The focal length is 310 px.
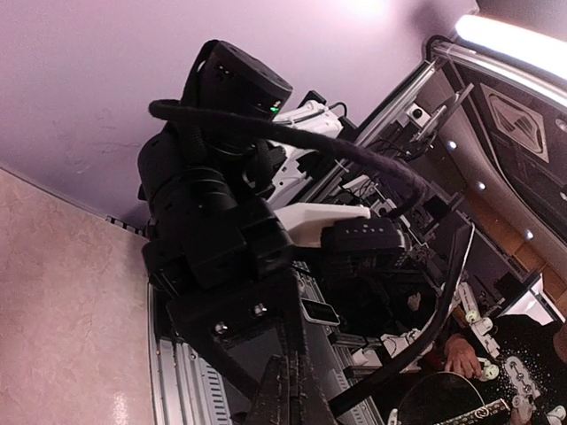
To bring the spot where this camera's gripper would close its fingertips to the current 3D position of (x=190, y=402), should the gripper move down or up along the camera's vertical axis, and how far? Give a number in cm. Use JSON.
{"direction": "down", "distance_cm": 23.3}

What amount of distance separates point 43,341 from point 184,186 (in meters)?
0.339

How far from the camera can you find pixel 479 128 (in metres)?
3.742

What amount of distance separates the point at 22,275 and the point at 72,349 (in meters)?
0.134

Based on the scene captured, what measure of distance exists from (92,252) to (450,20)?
2.989ft

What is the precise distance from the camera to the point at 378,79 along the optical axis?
635 mm

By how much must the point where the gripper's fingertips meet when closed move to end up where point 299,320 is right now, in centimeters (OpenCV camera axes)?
(0.6, 0.1, 5.1)

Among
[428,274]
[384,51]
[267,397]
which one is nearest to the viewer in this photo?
[267,397]

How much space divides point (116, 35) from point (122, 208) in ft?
1.218

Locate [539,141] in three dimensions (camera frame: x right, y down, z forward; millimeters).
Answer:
(2857, -802, 2616)

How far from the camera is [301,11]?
0.502 meters

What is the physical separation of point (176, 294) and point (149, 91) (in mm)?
495

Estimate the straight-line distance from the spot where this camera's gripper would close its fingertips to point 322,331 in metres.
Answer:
0.771

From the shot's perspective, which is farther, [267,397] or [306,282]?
[306,282]

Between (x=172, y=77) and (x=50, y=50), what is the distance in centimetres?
24.5

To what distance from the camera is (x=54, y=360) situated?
0.294 metres

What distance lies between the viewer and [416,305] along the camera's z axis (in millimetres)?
2535

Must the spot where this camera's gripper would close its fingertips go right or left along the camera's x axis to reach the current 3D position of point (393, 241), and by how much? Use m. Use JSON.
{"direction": "right", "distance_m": 0.063}

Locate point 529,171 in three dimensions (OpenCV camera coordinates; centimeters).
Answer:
(334.1, -56.8, 333.4)

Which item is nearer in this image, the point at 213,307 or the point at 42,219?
the point at 213,307

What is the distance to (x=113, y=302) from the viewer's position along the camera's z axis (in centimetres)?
44.0

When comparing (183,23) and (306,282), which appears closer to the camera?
(183,23)

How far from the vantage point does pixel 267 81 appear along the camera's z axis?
177 millimetres

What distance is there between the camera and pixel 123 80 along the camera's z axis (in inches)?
19.00

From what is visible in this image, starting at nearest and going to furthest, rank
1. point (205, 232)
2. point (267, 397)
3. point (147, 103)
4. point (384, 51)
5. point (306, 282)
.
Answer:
point (267, 397) → point (205, 232) → point (147, 103) → point (384, 51) → point (306, 282)

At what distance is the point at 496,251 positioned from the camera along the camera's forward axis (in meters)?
2.745

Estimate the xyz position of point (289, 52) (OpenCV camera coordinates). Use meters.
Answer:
(0.009, -0.308, 0.548)
